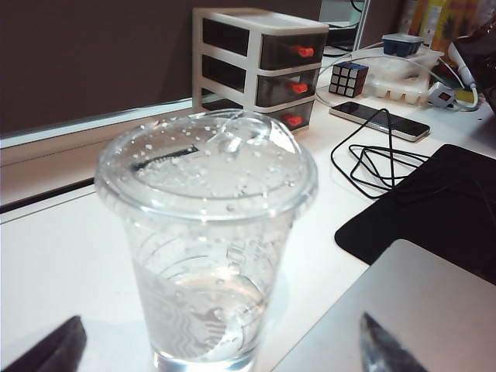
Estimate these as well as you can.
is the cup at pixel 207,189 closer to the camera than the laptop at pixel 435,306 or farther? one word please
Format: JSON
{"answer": "closer"}
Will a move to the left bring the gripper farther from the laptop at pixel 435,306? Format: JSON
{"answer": true}
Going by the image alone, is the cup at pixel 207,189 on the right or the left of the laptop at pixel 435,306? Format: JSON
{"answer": "left"}
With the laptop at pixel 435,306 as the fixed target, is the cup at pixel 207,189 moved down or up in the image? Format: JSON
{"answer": "down"}
